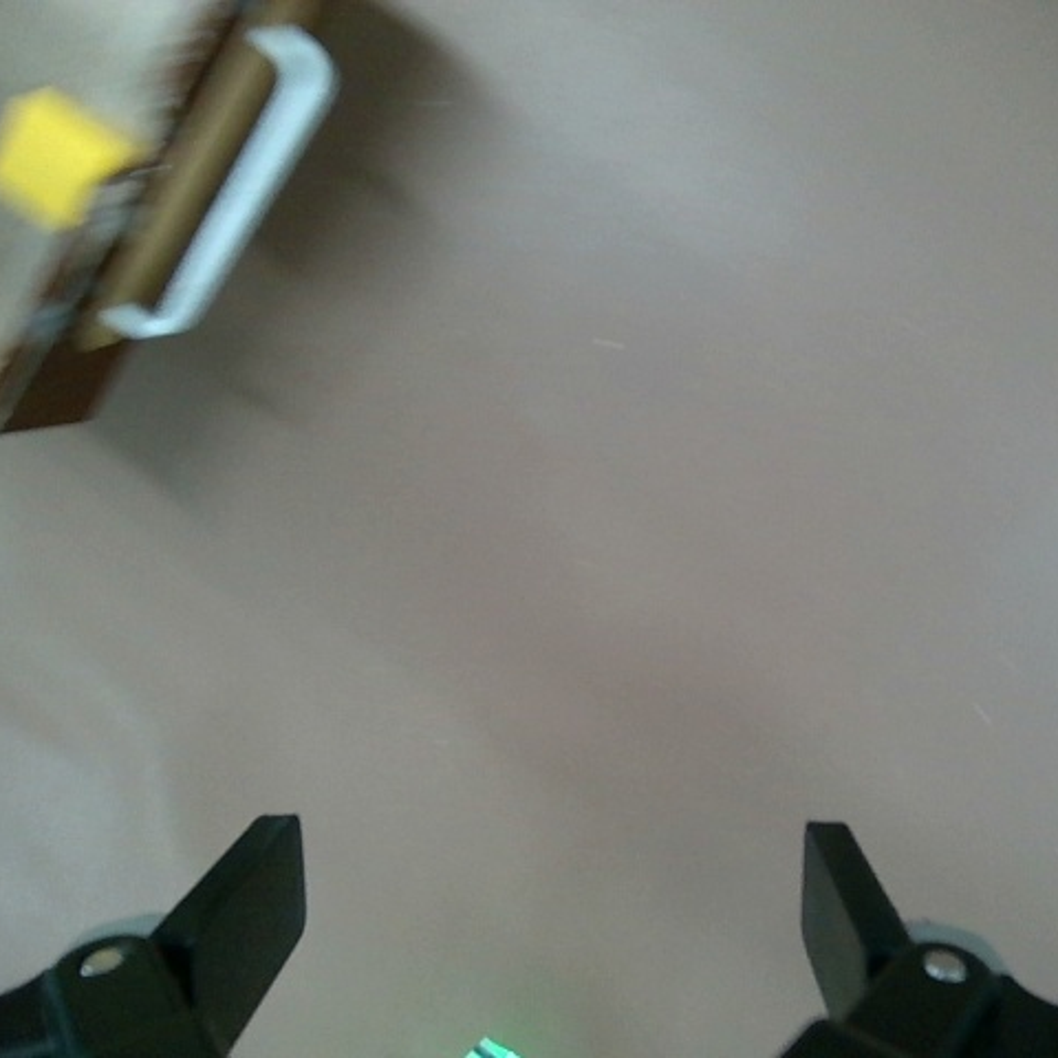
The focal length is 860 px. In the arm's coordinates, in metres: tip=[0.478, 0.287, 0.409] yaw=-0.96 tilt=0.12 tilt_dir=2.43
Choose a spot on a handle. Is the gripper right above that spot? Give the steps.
Handle: pixel (307, 78)
Where the gripper would land: (666, 531)
Gap right in the picture: about -0.164 m
Gap up in the picture: about 0.243 m
Picture right, in the arm's axes = (cos(yaw), sin(yaw)) = (cos(-0.96), sin(-0.96)) = (0.574, -0.819)
Picture up, in the arm's axes = (-sin(yaw), cos(yaw)) = (0.819, 0.574)
Move = gap right * picture right + gap up * picture up = -0.164 * (0.574, -0.819) + 0.243 * (0.819, 0.574) = (0.105, 0.274) m
Goal = tip + move = (0.478, 0.287) + (0.105, 0.274) = (0.583, 0.561) m
Length of the move = sqrt(0.105^2 + 0.274^2) = 0.293 m
Lined up (within 0.02 m)? 0.293 >= 0.02, so no
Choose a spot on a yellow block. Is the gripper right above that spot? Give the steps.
Yellow block: pixel (51, 153)
Where the gripper would land: (666, 531)
Gap right in the picture: about -0.281 m
Gap up in the picture: about 0.207 m
Picture right, in the arm's axes = (cos(yaw), sin(yaw)) = (cos(-0.96), sin(-0.96)) = (0.574, -0.819)
Picture up, in the arm's axes = (-sin(yaw), cos(yaw)) = (0.819, 0.574)
Move = gap right * picture right + gap up * picture up = -0.281 * (0.574, -0.819) + 0.207 * (0.819, 0.574) = (0.008, 0.349) m
Goal = tip + move = (0.478, 0.287) + (0.008, 0.349) = (0.486, 0.636) m
Length of the move = sqrt(0.008^2 + 0.349^2) = 0.349 m
Lined up (within 0.02 m)? 0.349 >= 0.02, so no
